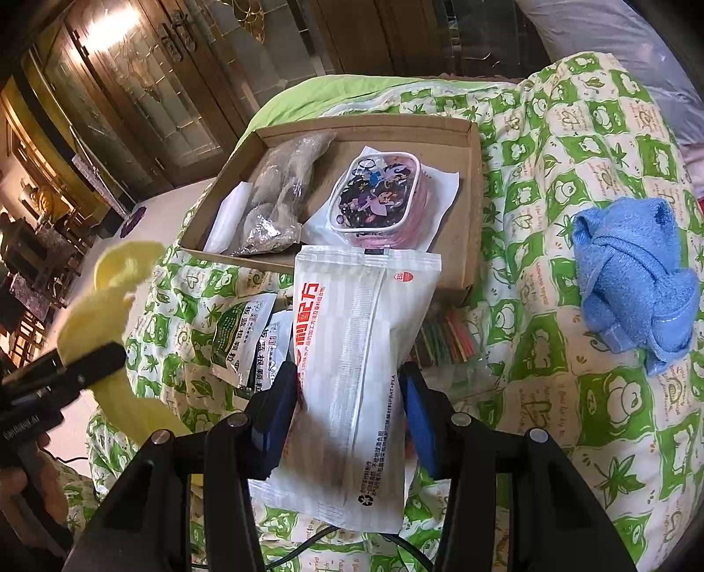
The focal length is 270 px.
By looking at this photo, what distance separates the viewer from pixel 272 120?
0.386 meters

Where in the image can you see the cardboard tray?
(473,185)

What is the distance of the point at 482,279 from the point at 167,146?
1874 mm

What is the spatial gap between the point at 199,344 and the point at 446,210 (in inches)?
10.37

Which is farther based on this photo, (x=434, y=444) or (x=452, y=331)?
(x=452, y=331)

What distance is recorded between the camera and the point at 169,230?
4.300ft

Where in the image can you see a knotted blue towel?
(634, 277)

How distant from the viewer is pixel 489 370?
0.549 feet

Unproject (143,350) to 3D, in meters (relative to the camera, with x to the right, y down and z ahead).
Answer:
(-0.239, 0.062, 0.243)

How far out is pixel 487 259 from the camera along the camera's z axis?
0.685 ft

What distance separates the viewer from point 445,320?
19.0cm

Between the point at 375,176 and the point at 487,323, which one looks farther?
the point at 375,176

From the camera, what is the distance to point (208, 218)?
28.7 cm

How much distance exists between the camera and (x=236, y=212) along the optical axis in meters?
0.246

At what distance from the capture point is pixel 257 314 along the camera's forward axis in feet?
0.699

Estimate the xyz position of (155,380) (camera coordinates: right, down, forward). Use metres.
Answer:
(-0.208, 0.090, 0.227)

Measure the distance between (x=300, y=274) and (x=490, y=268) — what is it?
0.162 metres

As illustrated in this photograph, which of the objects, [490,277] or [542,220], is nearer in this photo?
[542,220]

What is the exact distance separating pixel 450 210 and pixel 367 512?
0.773 ft
